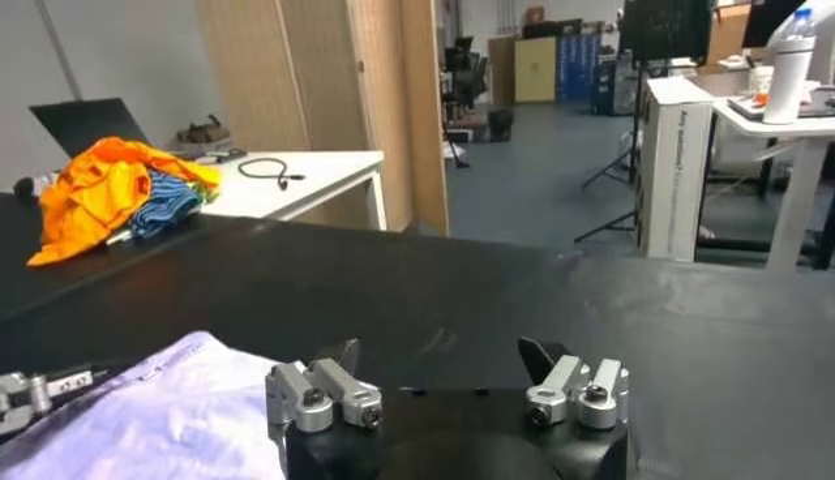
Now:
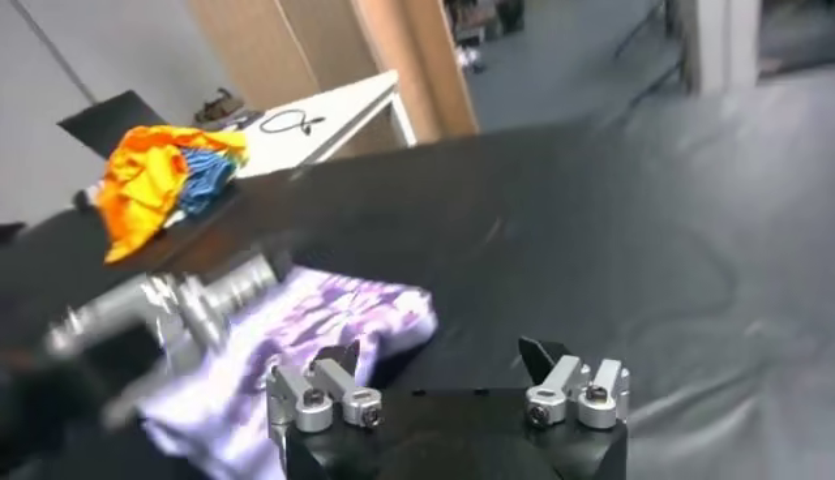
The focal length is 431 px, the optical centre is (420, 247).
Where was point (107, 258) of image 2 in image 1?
[32, 260]
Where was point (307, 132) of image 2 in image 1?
[282, 186]
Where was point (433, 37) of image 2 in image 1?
[426, 126]
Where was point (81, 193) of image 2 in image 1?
[27, 181]
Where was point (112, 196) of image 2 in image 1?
[61, 198]
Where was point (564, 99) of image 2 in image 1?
[530, 215]
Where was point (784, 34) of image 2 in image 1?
[720, 211]
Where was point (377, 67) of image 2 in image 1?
[368, 143]
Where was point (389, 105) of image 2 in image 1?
[369, 181]
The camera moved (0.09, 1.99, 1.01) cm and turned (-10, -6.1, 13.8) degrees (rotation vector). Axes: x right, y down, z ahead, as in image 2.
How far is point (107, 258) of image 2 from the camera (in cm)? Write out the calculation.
Same point in image 1: (32, 260)
Lens distortion: small
Without the rotation = (32, 260) rotated by (10, 6.1, -13.8) degrees = (114, 266)
Shift in y = 266 − 258 = 8 px, too small to triangulate
Depth by eye ≈ 85.2 cm
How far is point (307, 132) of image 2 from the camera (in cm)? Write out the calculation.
Same point in image 1: (282, 186)
Lens distortion: small
Without the rotation = (282, 186) rotated by (10, 6.1, -13.8) degrees = (308, 140)
Shift in y = 140 − 132 = 8 px, too small to triangulate
Depth by eye ≈ 104.5 cm
